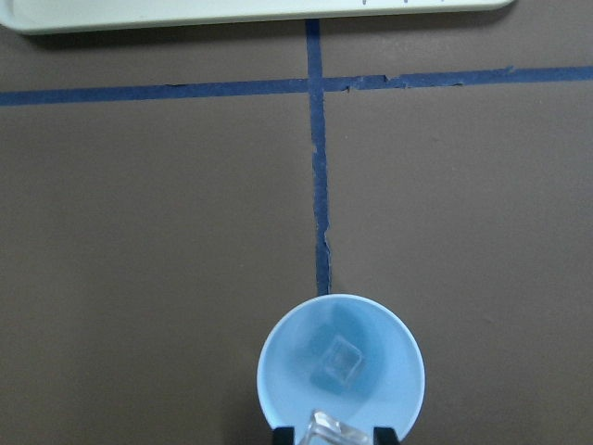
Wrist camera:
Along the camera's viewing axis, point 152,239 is 28.7 cm out.
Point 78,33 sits 29.9 cm from the camera.
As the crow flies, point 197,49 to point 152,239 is 13.5 cm.
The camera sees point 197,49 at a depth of 29.7 cm.
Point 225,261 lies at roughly 28.6 cm from the camera.
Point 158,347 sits 28.1 cm from the camera.
